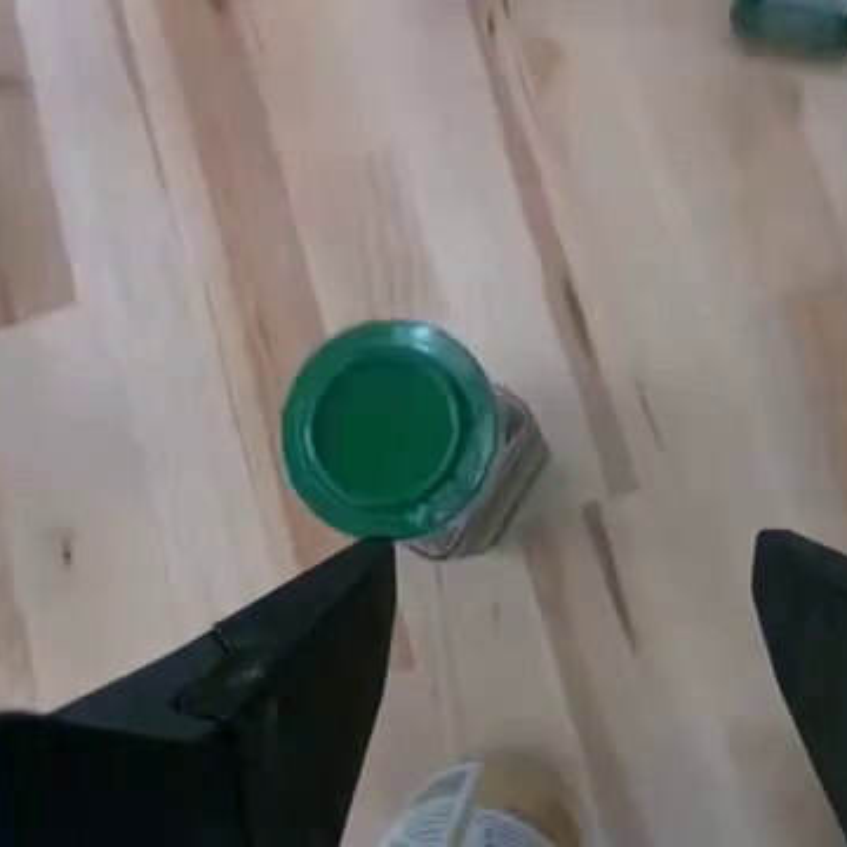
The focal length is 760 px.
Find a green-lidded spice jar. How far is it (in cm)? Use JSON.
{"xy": [417, 455], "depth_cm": 14.8}
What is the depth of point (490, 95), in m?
0.27
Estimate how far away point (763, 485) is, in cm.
24.5
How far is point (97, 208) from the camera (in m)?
0.28
